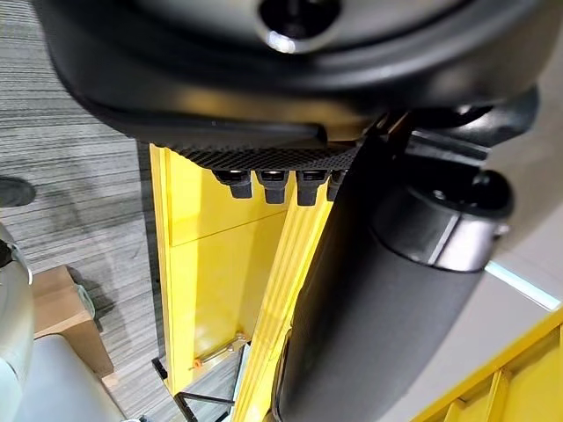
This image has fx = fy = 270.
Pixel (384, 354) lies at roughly 7.3 centimetres from the camera.
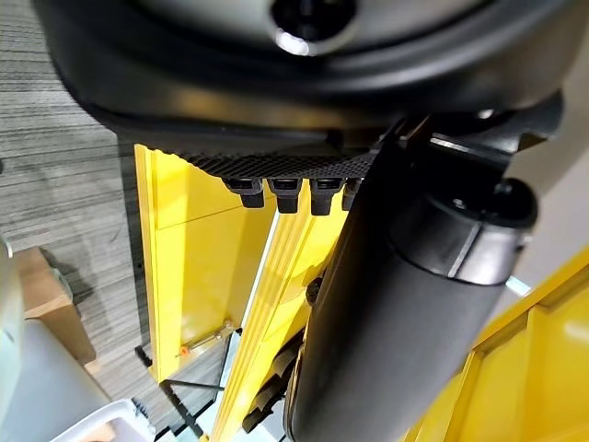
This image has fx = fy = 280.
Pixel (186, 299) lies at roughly 93.6 centimetres from the camera.
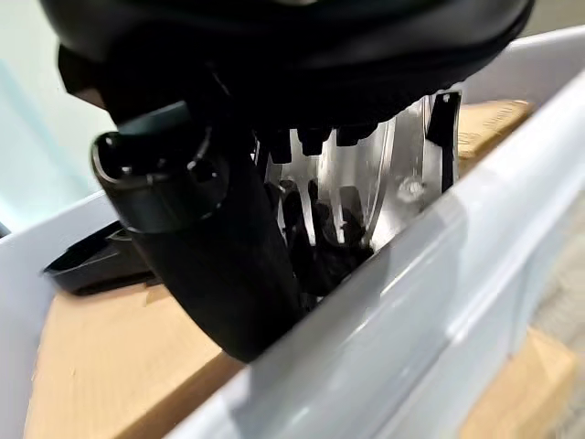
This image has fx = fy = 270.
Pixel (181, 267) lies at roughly 5.7 centimetres from the camera.
